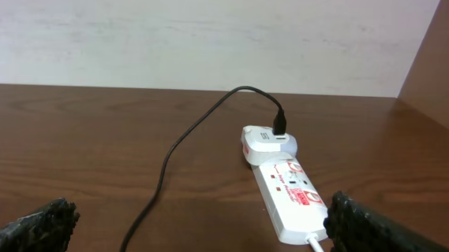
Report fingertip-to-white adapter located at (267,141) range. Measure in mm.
around 266 millimeters
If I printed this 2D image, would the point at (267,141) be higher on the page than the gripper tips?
yes
